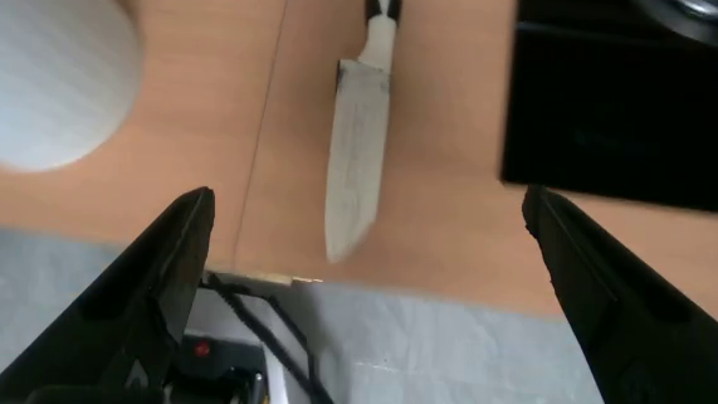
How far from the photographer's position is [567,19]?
312 millimetres

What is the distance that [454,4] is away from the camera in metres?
0.32

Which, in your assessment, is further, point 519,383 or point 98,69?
point 519,383

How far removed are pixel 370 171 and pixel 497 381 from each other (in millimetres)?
886

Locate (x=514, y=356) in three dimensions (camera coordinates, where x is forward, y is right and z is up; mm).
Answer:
(985, 370, -367)

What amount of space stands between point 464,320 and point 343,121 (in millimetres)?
820

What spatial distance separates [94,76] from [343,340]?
0.84m

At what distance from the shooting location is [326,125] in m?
0.30

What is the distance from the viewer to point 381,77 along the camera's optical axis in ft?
1.00

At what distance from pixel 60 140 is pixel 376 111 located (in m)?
0.25

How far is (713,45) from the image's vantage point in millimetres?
310

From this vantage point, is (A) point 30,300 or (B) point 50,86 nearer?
(B) point 50,86

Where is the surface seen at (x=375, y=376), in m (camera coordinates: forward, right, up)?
(1.001, 0.040, -0.427)

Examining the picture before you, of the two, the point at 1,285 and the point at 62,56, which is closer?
the point at 62,56

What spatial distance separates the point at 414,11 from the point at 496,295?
0.717 feet

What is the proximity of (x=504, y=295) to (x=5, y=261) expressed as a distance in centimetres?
130.5

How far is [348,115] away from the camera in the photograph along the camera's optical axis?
11.78 inches

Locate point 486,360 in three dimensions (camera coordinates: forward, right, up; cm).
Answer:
(98.9, 30.3, -37.9)

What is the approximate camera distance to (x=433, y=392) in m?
0.99

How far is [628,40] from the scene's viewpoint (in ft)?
1.01

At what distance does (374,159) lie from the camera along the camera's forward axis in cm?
29.4
